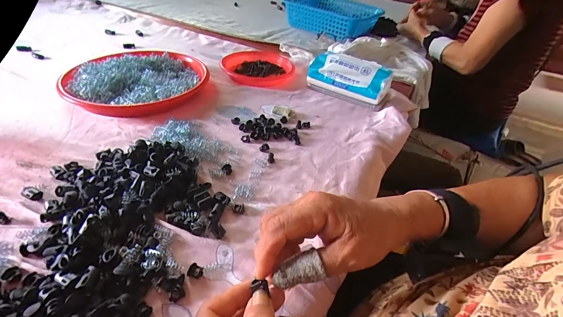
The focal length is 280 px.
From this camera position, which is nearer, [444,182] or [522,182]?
[522,182]

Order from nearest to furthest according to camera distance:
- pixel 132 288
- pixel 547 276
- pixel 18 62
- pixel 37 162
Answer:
pixel 547 276, pixel 132 288, pixel 37 162, pixel 18 62

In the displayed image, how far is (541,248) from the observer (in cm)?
22.8

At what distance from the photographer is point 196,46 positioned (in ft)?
2.601

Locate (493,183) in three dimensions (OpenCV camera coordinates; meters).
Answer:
(0.231, 0.027, 0.309)

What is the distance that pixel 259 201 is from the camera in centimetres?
35.3

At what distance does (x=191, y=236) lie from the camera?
298mm

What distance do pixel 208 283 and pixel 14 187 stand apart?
0.900 ft

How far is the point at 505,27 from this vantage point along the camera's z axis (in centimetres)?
71.0

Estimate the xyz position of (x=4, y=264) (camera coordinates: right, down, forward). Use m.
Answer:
(-0.257, 0.098, 0.264)

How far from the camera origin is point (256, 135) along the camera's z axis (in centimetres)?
46.1

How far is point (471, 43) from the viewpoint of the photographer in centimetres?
75.5

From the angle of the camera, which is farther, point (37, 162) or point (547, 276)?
point (37, 162)

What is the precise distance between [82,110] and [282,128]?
0.334 m

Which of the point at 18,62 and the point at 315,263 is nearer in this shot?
the point at 315,263

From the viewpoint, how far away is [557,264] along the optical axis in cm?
19.0

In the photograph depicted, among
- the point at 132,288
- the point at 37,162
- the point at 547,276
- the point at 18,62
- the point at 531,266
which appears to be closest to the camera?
the point at 547,276

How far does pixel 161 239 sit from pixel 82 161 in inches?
7.42

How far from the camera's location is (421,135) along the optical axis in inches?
39.91

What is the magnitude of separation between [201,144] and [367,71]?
0.367m

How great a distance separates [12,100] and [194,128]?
0.335 m

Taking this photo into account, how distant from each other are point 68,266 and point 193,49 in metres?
0.658

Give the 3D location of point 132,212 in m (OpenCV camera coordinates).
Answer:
(-0.161, 0.058, 0.306)
